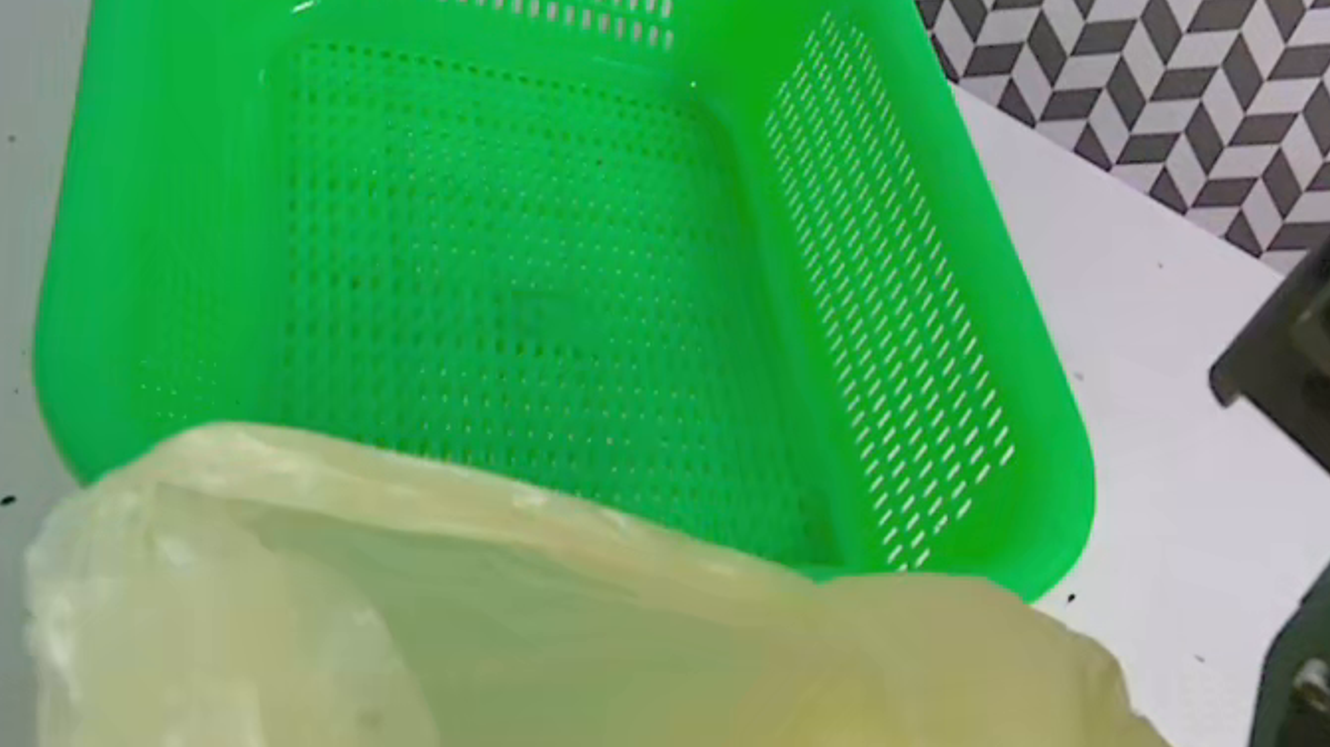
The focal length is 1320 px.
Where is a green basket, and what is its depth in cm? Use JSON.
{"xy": [528, 181], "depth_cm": 50.6}
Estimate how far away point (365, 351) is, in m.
0.43
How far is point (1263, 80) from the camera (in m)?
0.69
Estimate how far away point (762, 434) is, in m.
0.47
